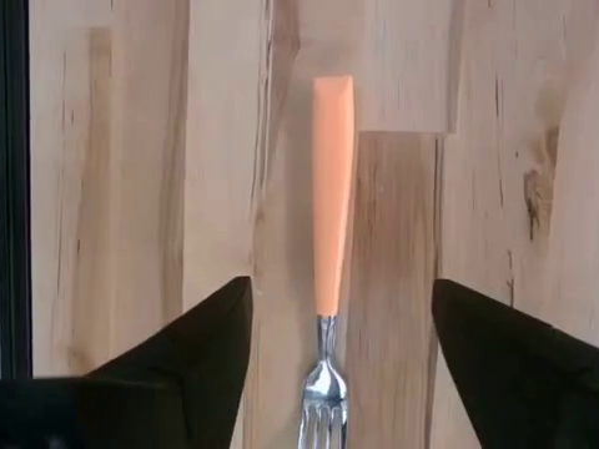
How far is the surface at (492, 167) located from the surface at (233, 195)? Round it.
12 centimeters
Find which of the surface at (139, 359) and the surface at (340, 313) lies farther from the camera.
The surface at (340, 313)
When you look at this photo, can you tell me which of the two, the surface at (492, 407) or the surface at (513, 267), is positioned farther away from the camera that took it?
The surface at (513, 267)
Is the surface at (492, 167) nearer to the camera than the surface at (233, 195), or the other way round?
The surface at (492, 167)
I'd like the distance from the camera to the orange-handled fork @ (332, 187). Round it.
19 centimeters
